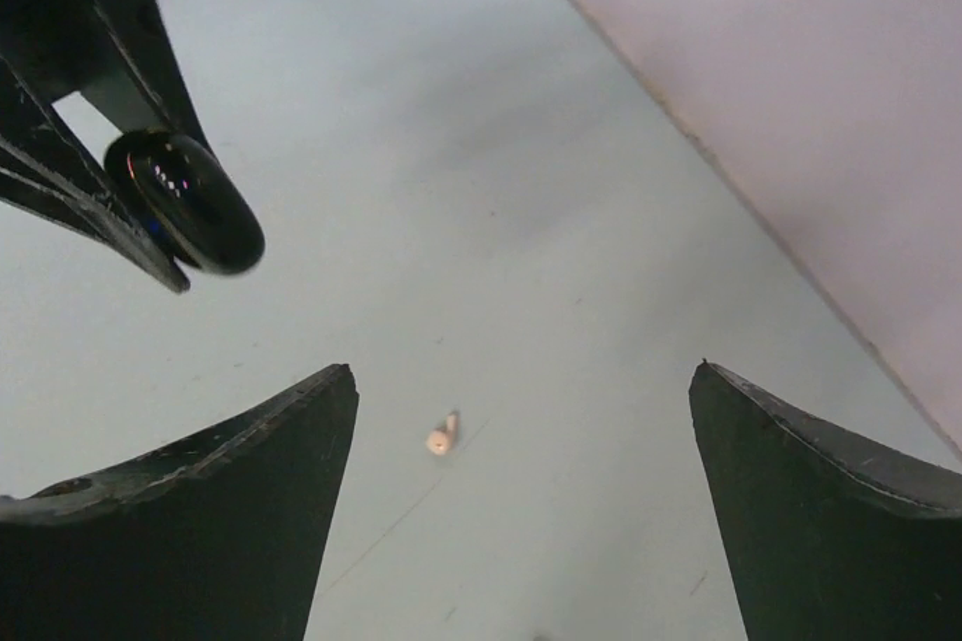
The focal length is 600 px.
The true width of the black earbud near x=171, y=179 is 1.2 in.
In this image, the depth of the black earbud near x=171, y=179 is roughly 7.1 in.
